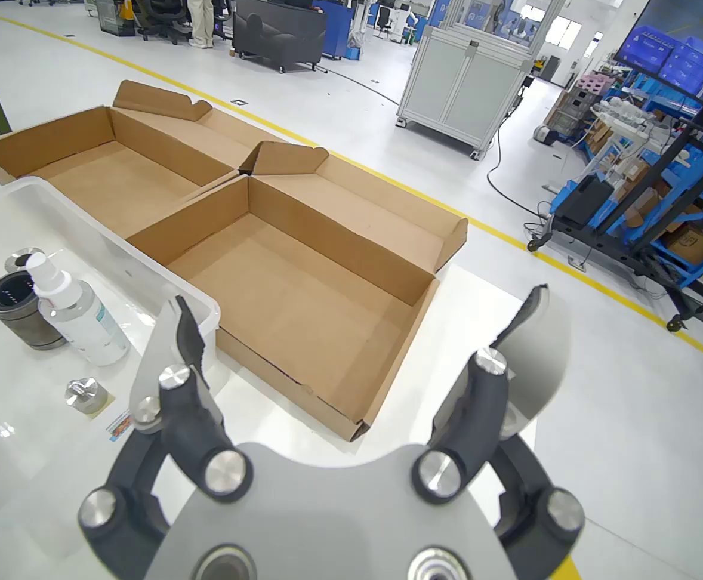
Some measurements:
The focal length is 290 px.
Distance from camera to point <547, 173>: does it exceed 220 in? nope
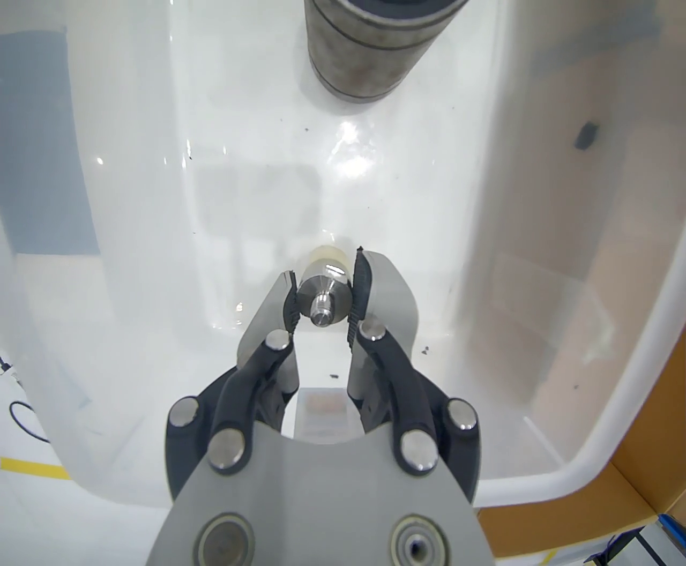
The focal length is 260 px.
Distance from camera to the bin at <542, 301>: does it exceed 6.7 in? nope
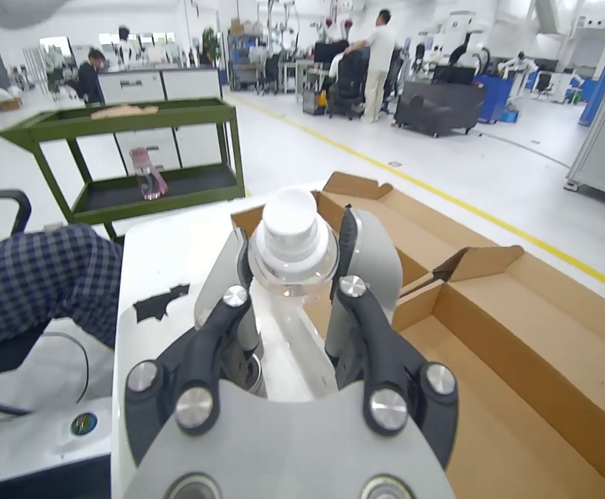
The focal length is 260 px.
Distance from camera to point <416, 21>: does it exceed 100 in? yep
